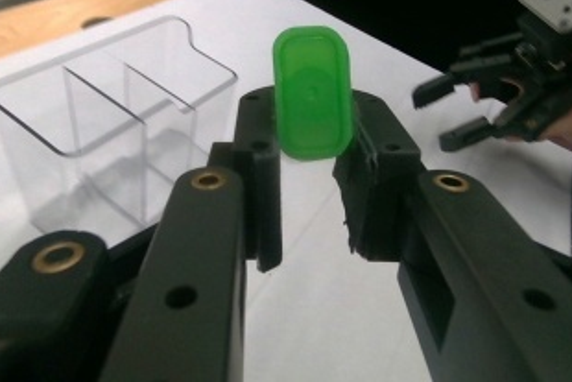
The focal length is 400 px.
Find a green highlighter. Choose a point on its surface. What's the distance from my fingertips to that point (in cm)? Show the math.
Where the fingertips would meet: at (298, 143), depth ≈ 10.8 cm
Green highlighter: at (314, 102), depth ≈ 9.2 cm
Ahead = object depth - fingertip depth = 9.2 - 10.8 = -1.6 cm
Right of the fingertips ≈ 0.3 cm
Down from the fingertips ≈ -0.9 cm
Total distance = sqrt(ahead^2 + right^2 + down^2) = sqrt((-1.6)^2 + 0.3^2 + (-0.9)^2) = 1.9 cm
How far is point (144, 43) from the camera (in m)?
0.26
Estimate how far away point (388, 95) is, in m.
0.46
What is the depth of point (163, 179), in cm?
25.7
